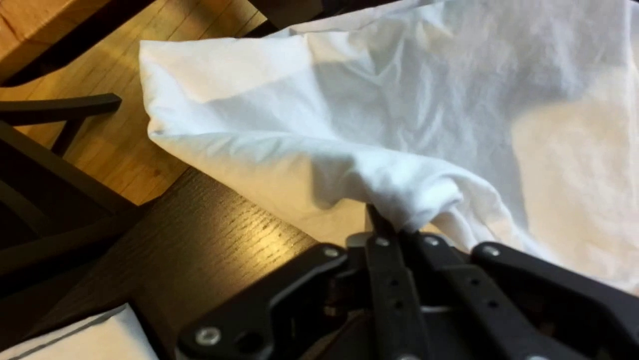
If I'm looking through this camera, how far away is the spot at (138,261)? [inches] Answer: 13.2 inches, roughly.
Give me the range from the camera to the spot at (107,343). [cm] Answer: I'd estimate 33.6 centimeters.
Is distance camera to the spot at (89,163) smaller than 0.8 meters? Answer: no
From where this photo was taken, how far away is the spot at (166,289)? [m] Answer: Looks like 0.339 meters.
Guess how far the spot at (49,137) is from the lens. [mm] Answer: It's about 1079 millimeters away.
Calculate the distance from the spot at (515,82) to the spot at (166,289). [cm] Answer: My estimate is 33.5 centimeters.
